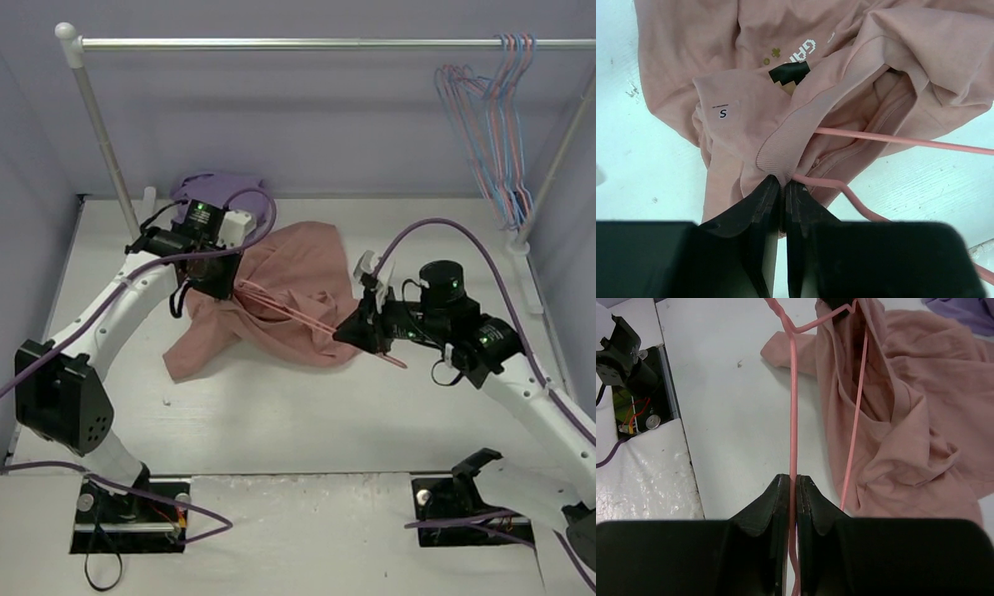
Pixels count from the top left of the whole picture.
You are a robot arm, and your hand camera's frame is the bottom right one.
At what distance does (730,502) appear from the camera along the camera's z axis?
390 mm

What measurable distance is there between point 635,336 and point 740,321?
210mm

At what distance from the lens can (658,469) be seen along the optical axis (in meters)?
0.428

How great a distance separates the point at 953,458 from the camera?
0.322 metres

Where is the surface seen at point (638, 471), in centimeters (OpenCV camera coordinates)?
(-27.5, 4.6, 43.3)

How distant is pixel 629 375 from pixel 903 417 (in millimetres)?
447

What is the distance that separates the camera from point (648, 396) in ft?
1.579

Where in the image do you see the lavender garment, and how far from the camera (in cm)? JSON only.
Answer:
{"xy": [963, 307], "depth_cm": 43.8}

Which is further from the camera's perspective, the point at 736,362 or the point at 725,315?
the point at 725,315

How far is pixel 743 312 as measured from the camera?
536 millimetres

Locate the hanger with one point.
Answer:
(794, 409)

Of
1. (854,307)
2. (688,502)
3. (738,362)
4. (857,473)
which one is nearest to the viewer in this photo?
(854,307)

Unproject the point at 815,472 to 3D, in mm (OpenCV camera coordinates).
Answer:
(35, 41, 387)

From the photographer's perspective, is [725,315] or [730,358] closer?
[730,358]

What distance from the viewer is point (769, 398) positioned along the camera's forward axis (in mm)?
448

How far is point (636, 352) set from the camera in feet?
1.345

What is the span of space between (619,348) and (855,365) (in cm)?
36.5

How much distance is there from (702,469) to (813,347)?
0.942 ft

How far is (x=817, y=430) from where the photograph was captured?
410 mm
